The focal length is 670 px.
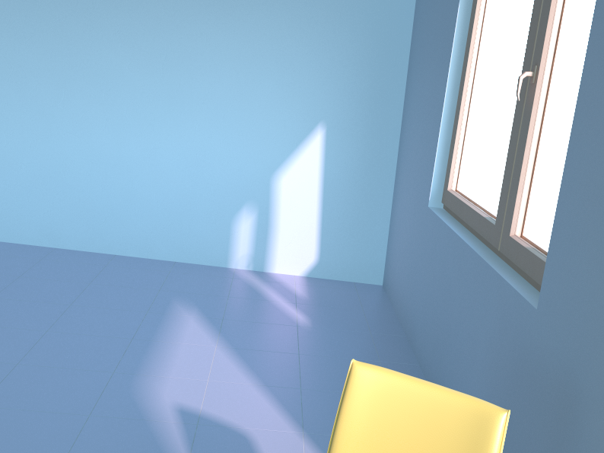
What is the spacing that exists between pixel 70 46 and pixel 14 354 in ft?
6.94

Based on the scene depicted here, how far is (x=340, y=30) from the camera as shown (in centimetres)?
423

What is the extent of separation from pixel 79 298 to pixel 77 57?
1559 mm

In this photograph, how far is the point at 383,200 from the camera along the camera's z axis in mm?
4348

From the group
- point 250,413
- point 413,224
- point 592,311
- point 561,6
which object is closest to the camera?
point 592,311

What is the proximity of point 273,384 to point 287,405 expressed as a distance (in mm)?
184

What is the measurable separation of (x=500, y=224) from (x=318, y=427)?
40.0 inches

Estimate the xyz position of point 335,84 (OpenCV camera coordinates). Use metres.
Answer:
(0.21, -0.90, 4.26)

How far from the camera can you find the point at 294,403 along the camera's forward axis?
272 cm

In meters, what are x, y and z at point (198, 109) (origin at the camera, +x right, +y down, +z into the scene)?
(-0.65, -0.74, 4.24)

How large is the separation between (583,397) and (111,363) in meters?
1.96

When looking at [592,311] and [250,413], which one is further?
[250,413]

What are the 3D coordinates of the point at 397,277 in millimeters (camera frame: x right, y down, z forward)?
(559, 298, 3944)

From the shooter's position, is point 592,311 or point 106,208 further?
point 106,208

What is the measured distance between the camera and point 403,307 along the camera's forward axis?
3.69 metres

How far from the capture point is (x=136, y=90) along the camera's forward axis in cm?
422

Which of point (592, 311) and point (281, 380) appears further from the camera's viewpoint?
point (281, 380)

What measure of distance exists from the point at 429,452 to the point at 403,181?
9.17 feet

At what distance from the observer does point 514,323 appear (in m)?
2.08

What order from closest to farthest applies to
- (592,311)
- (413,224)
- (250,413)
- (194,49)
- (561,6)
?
(592,311)
(561,6)
(250,413)
(413,224)
(194,49)

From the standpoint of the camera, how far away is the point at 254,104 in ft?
14.0

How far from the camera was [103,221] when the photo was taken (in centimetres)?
436

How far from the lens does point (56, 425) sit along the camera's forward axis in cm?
238
